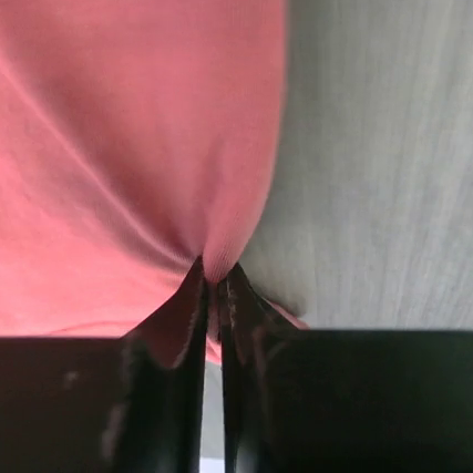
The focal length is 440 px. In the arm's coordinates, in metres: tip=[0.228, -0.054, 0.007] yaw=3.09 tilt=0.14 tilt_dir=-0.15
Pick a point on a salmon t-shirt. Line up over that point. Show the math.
Salmon t-shirt: at (76, 95)
Spot straight below the gripper: (217, 262)
Error right in the image: about -0.031 m
Error up in the image: about 0.065 m
Image right, in the arm's axes = (cos(yaw), sin(yaw)) = (cos(3.09), sin(3.09)) = (-0.999, 0.052)
Image up, in the arm's axes = (-sin(yaw), cos(yaw)) = (-0.052, -0.999)
Move = error right * image right + error up * image up = -0.031 * (-0.999, 0.052) + 0.065 * (-0.052, -0.999) = (0.028, -0.067) m
New position = tip + move = (0.228, -0.054) + (0.028, -0.067) = (0.256, -0.121) m
Distance to move = sqrt(0.028^2 + (-0.067)^2) = 0.073 m
Lined up before moving (within 0.02 m)? 0.073 >= 0.02, so no
